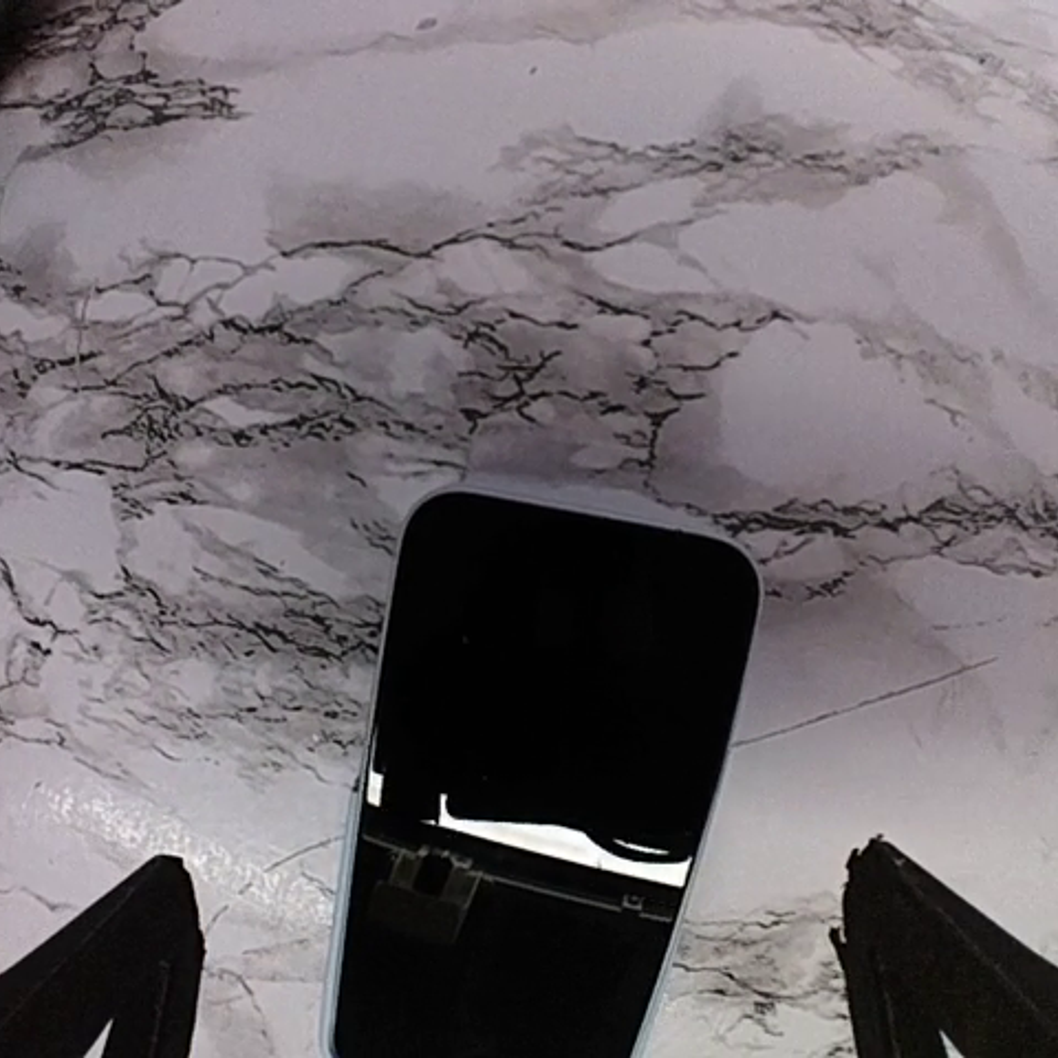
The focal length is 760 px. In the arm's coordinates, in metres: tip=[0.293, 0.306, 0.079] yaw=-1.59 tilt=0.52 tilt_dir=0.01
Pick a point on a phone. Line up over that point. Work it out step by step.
Phone: at (545, 752)
Spot straight below the gripper: (525, 803)
Error right in the picture ≈ 0.004 m
Error up in the picture ≈ 0.011 m
Picture right, in the arm's axes = (cos(yaw), sin(yaw)) = (cos(-1.59), sin(-1.59)) = (-0.019, -1.000)
Picture up, in the arm's axes = (-sin(yaw), cos(yaw)) = (1.000, -0.019)
Move = error right × picture right + error up × picture up = 0.004 × (-0.019, -1.000) + 0.011 × (1.000, -0.019) = (0.011, -0.004) m
New position = tip + move = (0.293, 0.306) + (0.011, -0.004) = (0.304, 0.302) m
Distance to move = √(0.011² + (-0.004)²) = 0.012 m
Lined up already (within 0.02 m)? 0.012 < 0.02, so yes
